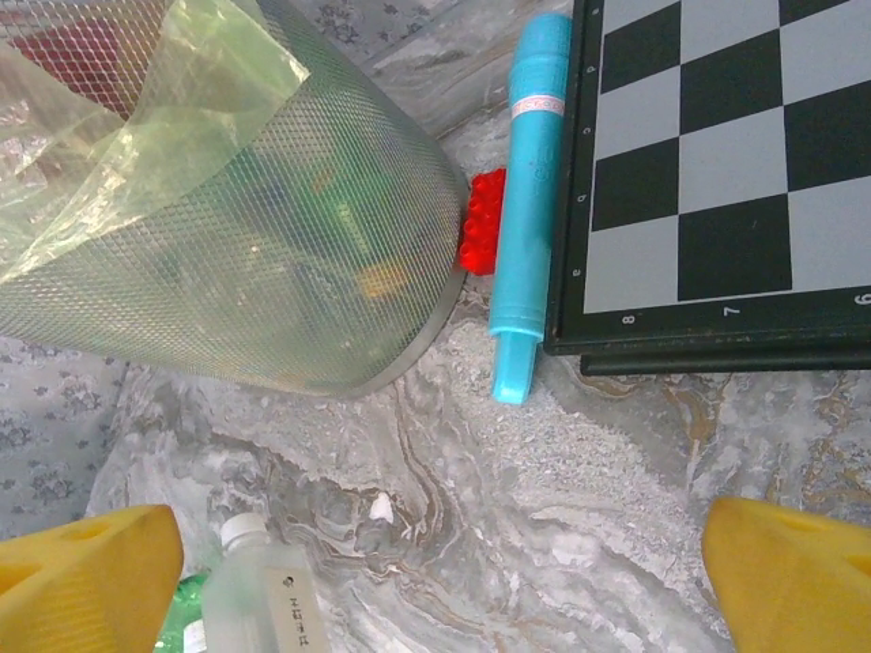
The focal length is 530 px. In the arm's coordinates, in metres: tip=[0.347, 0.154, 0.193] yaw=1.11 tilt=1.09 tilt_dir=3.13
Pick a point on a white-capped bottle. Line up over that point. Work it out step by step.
White-capped bottle: pixel (259, 597)
Where the gripper would land: (723, 563)
Offset right in the image ≈ -0.250 m
Offset up in the image ≈ -0.008 m
Image right, in the arm's axes = (cos(yaw), sin(yaw)) = (cos(1.11), sin(1.11)) = (0.445, 0.896)
Image up, in the arm's axes = (-sin(yaw), cos(yaw)) = (-0.896, 0.445)
Move = offset right * image right + offset up * image up = -0.250 * (0.445, 0.896) + (-0.008) * (-0.896, 0.445) = (-0.104, -0.228) m
New position = tip + move = (0.347, 0.154) + (-0.104, -0.228) = (0.243, -0.074) m
Length of the move = sqrt((-0.104)^2 + (-0.228)^2) = 0.251 m
Lined up already (within 0.02 m)? 0.251 >= 0.02, so no
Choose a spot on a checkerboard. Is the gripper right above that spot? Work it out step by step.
Checkerboard: pixel (715, 216)
Where the gripper would land: (723, 563)
Offset right in the image ≈ 0.041 m
Offset up in the image ≈ 0.125 m
Image right, in the arm's axes = (cos(yaw), sin(yaw)) = (cos(1.11), sin(1.11)) = (0.445, 0.896)
Image up, in the arm's axes = (-sin(yaw), cos(yaw)) = (-0.896, 0.445)
Move = offset right * image right + offset up * image up = 0.041 * (0.445, 0.896) + 0.125 * (-0.896, 0.445) = (-0.094, 0.092) m
New position = tip + move = (0.347, 0.154) + (-0.094, 0.092) = (0.253, 0.246) m
Length of the move = sqrt((-0.094)^2 + 0.092^2) = 0.132 m
Lined up (within 0.02 m)? 0.132 >= 0.02, so no
